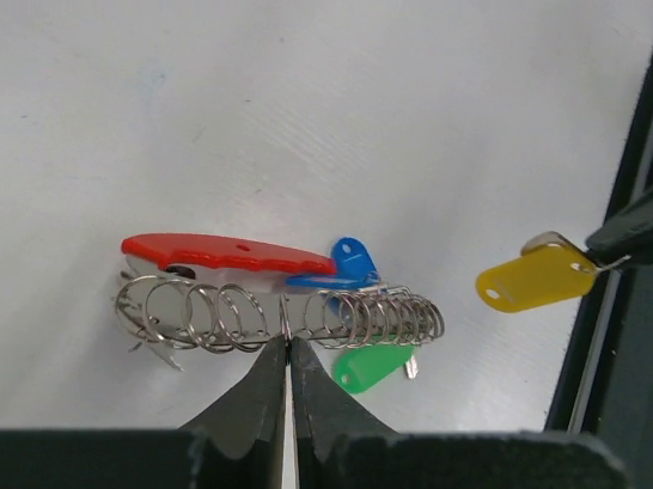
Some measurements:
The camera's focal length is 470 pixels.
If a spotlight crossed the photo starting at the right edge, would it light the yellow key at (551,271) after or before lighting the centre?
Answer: before
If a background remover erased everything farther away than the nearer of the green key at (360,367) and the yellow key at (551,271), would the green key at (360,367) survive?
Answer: no
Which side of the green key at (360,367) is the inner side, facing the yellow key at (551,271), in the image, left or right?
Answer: right
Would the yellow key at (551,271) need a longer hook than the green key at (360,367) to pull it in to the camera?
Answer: no
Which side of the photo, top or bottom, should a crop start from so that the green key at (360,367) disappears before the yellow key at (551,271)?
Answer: bottom
